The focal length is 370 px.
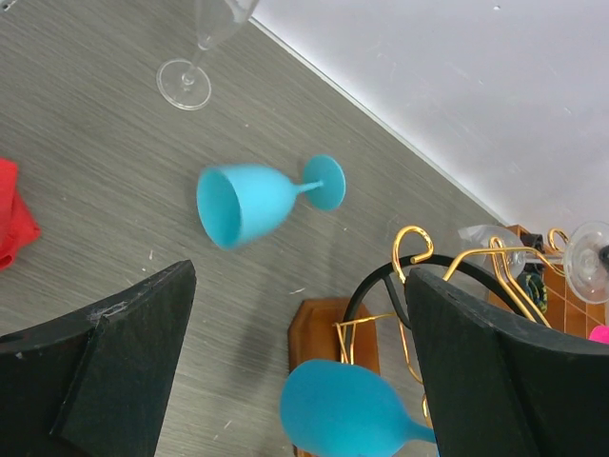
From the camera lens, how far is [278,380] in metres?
0.449

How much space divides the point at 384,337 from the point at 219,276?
10.43 inches

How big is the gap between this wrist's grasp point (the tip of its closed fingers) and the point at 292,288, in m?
0.341

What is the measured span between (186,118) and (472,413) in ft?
1.480

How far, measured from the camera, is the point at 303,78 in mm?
570

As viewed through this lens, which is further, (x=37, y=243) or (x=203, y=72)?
(x=203, y=72)

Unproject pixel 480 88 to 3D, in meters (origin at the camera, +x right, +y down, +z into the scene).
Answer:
(0.261, -0.211, 0.547)

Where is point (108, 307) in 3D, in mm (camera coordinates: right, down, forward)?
(-51, 20, 96)

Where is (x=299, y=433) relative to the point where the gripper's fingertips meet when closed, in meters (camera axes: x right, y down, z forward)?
(-0.002, 0.149, 0.152)

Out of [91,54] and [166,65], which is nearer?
[91,54]

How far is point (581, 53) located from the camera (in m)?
0.462

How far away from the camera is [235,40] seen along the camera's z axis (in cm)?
52.0

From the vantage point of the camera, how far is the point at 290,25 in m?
0.556

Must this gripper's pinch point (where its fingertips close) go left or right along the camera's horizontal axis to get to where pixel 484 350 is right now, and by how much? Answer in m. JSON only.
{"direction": "right", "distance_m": 0.044}

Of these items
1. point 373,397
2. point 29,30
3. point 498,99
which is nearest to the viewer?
point 373,397

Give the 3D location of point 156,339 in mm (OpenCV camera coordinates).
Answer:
(-45, 33, 111)

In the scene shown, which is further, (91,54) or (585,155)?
(585,155)

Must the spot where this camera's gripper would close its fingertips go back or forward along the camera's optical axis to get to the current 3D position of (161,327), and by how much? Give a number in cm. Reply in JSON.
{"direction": "back", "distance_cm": 3.5}

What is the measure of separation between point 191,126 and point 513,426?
458mm

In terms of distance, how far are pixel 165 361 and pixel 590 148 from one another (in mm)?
694

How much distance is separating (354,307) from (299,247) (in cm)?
10.9

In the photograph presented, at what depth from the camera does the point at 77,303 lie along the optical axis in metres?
0.359

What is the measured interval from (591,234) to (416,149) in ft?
1.303

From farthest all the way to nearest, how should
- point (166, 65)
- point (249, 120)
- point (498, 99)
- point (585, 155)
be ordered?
point (585, 155), point (498, 99), point (249, 120), point (166, 65)

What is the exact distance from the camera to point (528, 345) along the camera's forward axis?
7.2cm

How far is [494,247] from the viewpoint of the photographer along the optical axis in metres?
0.306

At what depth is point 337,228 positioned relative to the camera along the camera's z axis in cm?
54.3
